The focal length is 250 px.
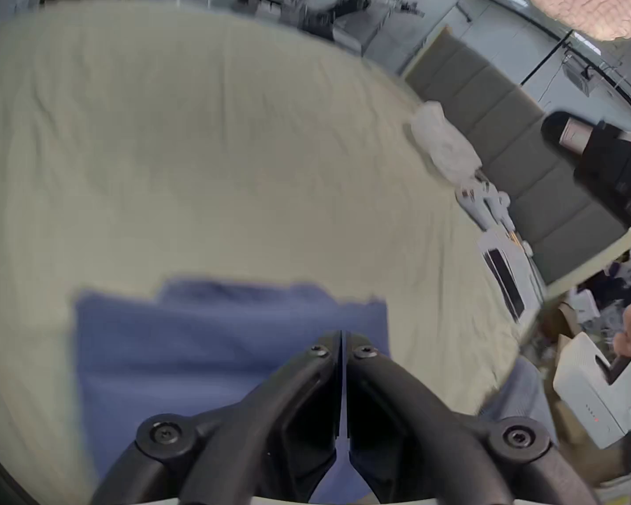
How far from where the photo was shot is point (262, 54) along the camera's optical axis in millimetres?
445

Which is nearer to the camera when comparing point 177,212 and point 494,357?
point 177,212

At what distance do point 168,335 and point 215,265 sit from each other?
0.075 meters

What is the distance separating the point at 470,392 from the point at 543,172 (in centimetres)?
75.9

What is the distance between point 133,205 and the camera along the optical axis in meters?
0.190

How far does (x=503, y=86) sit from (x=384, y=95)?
482 millimetres

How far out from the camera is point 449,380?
24.9 centimetres

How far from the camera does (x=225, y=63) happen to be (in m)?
0.359

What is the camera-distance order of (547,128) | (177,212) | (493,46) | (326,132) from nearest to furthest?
(547,128), (177,212), (326,132), (493,46)

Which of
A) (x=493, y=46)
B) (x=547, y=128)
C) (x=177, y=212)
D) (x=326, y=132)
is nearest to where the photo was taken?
(x=547, y=128)

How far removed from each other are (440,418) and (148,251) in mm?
220

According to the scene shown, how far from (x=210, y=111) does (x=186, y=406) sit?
0.332 meters

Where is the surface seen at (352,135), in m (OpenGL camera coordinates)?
(0.066, 0.217, -0.424)

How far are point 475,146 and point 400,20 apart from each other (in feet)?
9.061

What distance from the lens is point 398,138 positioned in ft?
1.717

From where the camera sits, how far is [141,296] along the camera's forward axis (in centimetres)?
16.6

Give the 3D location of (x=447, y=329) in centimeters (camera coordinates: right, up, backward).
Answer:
(17.0, -10.7, -29.0)

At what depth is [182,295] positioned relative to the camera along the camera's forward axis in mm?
181

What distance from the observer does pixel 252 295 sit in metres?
0.211

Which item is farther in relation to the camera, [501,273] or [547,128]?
[501,273]

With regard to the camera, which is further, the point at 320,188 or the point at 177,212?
the point at 320,188

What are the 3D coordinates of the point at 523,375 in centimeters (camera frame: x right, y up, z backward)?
(30.5, -20.2, -26.2)

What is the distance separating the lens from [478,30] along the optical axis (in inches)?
178.10
